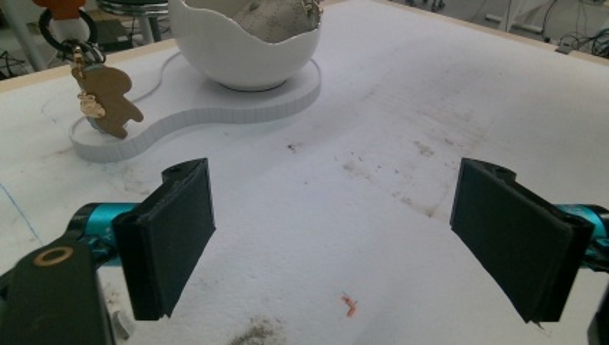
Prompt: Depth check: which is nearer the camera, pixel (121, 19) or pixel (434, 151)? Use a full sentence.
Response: In the depth comparison of pixel (121, 19) and pixel (434, 151), the closer one is pixel (434, 151).

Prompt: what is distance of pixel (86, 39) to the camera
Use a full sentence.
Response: Pixel (86, 39) appears at a camera distance of 19.1cm.

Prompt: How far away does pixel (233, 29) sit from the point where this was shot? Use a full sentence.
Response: Pixel (233, 29) is at a depth of 23.5cm.

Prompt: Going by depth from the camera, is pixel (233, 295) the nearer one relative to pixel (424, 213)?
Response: yes

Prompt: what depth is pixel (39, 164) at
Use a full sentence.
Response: From the lens, pixel (39, 164) is about 22.7cm away.

